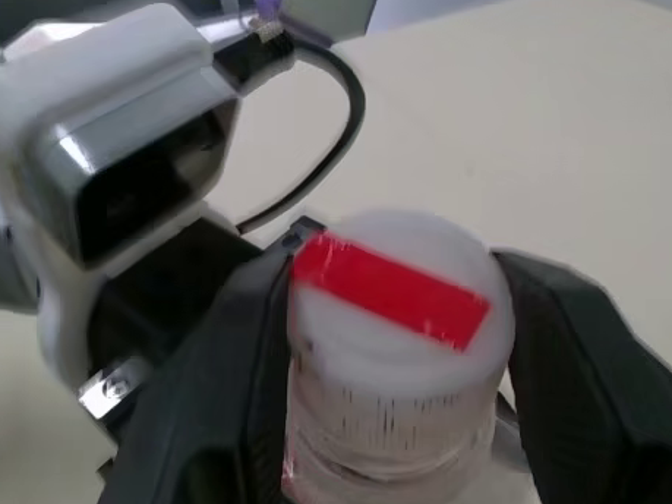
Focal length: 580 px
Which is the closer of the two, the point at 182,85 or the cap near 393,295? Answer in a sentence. Of the point at 182,85 and the cap near 393,295, the shallower in depth is the cap near 393,295.
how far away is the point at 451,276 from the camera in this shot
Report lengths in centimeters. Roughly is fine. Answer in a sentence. The z-distance from the camera to the point at 451,276 is 9 cm.
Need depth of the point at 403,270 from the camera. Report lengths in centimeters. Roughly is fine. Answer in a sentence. The point at 403,270 lies at roughly 9 cm from the camera.
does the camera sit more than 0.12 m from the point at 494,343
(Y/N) N
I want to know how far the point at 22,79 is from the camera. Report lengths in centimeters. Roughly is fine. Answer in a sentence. Along the camera's viewing axis, the point at 22,79 is 10 cm out.
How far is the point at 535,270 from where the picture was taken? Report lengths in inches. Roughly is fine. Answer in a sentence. Seen from the camera, the point at 535,270 lies at a depth of 3 in.
